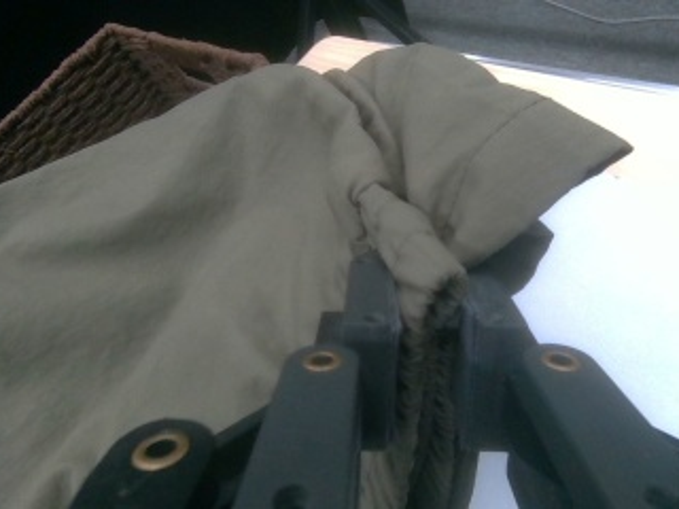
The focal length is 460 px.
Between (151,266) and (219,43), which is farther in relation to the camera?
(219,43)

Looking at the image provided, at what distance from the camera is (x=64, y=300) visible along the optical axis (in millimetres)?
198

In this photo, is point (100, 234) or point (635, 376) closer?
point (100, 234)

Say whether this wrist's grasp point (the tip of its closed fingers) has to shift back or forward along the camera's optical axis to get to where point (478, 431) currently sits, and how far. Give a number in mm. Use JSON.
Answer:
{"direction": "back", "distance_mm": 34}

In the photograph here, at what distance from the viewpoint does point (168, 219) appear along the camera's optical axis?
198mm

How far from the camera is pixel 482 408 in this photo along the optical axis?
77mm

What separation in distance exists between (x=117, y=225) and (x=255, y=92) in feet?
0.261

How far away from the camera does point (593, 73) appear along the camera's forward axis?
1.198 m

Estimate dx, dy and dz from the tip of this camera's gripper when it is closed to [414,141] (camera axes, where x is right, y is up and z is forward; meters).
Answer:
(0.003, 0.038, 0.015)

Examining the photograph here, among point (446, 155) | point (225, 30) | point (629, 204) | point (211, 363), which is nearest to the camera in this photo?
point (446, 155)

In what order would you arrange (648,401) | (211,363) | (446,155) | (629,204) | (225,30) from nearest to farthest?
1. (446,155)
2. (211,363)
3. (648,401)
4. (629,204)
5. (225,30)

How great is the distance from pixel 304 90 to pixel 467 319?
130 mm

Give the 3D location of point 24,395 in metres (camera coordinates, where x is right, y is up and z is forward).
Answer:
(-0.127, -0.057, 0.197)

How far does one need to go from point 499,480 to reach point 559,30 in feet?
4.790

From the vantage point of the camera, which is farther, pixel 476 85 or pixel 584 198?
pixel 584 198

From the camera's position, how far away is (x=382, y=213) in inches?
4.17

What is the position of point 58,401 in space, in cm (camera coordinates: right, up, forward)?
(-11.3, -5.9, 19.4)

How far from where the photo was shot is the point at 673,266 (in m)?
0.258

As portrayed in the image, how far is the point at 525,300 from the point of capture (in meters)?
0.286

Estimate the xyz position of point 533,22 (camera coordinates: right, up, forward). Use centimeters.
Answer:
(60.5, 72.4, 138.5)

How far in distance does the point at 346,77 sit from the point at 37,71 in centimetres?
116.9

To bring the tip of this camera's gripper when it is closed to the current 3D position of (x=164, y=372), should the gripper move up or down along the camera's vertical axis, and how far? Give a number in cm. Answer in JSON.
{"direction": "down", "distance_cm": 3.8}

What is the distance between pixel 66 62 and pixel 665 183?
0.527 meters

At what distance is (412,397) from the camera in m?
0.087

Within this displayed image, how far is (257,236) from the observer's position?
7.42 inches

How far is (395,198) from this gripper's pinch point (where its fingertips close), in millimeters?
21

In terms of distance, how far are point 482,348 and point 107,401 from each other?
0.165 metres
